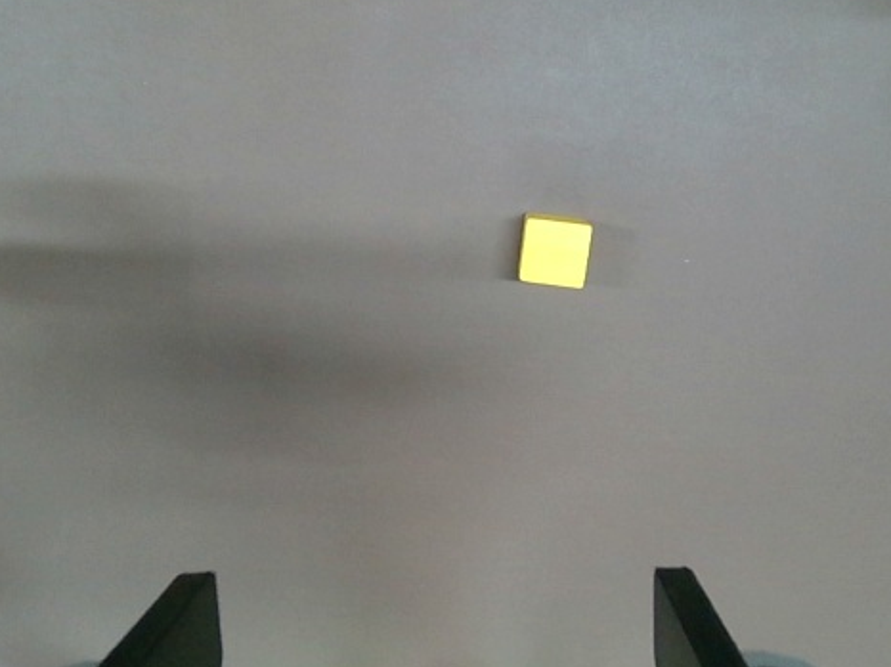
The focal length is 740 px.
> State the lateral offset of the yellow block at (555, 243) with respect to the gripper tips.
[A] 66 mm to the left
[B] 66 mm to the right
B
> Would the hand remain short of the yellow block at (555, 243) following a 160 mm forward move along its axis?
[A] Yes
[B] No
A
> In the end effector frame, what up/down move lines me up with the yellow block at (555, 243)?
[A] 67 mm down
[B] 67 mm up
B
